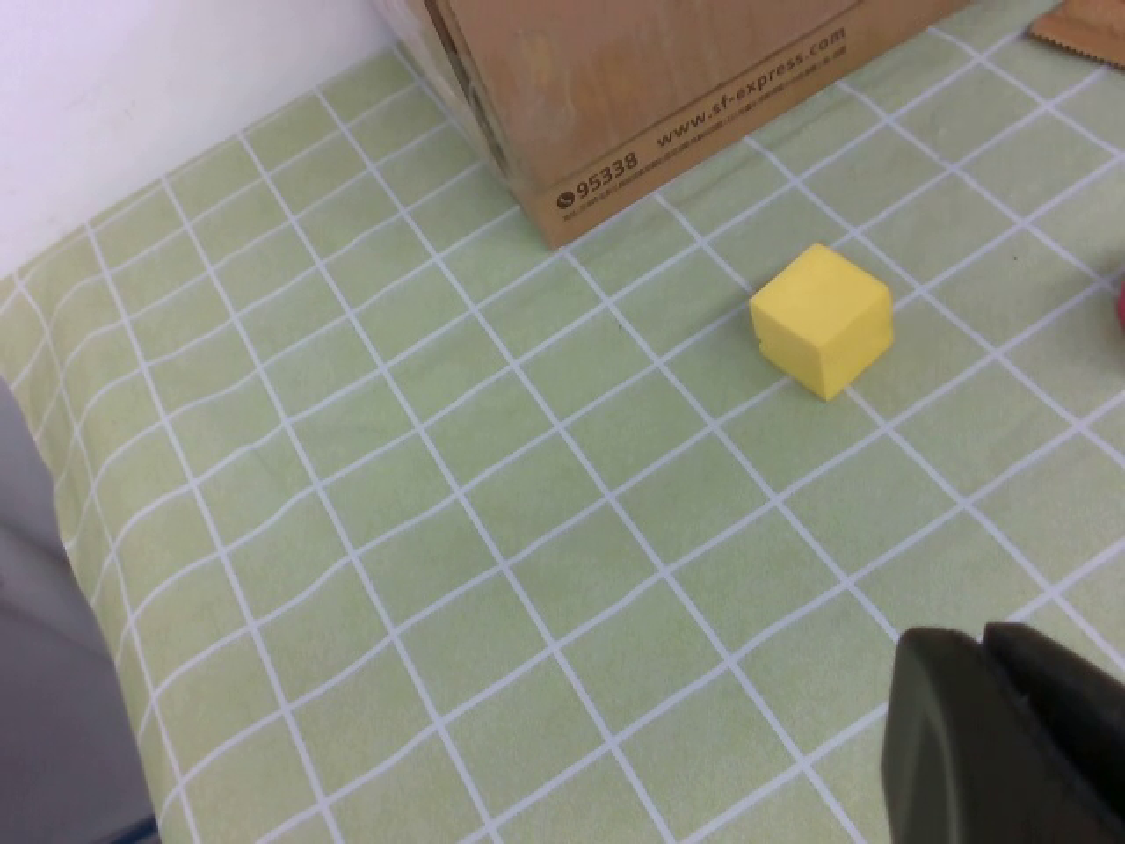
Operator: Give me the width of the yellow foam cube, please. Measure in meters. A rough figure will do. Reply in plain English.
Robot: Just about 0.05 m.
